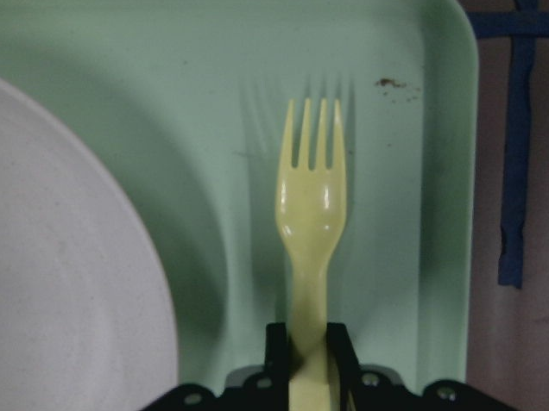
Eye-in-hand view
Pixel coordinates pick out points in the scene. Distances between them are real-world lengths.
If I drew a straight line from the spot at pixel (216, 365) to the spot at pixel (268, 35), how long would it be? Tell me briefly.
It comes to 12.8 cm.
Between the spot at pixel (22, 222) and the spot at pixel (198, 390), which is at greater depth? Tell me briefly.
That would be the spot at pixel (22, 222).
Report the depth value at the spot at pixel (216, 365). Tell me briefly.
The spot at pixel (216, 365) sits about 15.8 cm away.
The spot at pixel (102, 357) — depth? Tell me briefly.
It's roughly 15.4 cm from the lens.
